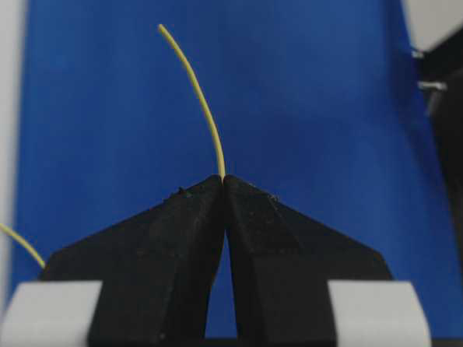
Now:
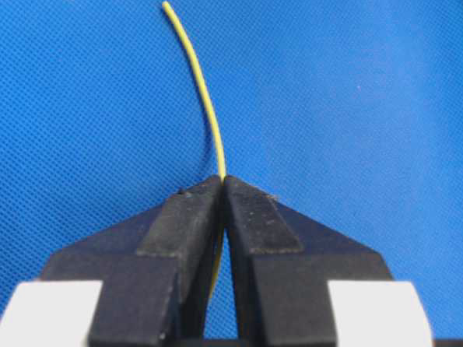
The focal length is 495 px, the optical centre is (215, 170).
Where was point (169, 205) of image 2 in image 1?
on the gripper
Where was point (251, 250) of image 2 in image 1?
on the gripper
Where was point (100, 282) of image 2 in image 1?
on the gripper
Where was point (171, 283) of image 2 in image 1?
on the gripper
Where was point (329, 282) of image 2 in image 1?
on the gripper
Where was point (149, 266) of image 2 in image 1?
on the gripper
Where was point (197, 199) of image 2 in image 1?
on the gripper
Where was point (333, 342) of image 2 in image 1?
on the gripper
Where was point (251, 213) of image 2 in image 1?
on the gripper
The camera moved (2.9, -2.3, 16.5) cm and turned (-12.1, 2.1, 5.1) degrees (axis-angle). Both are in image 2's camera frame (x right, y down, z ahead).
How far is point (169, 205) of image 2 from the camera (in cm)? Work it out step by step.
Same point in image 1: it moves with the camera, so can't triangulate
Estimated depth ≈ 11.4 cm
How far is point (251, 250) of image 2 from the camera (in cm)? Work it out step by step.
Same point in image 1: it moves with the camera, so can't triangulate
Estimated depth ≈ 8.3 cm
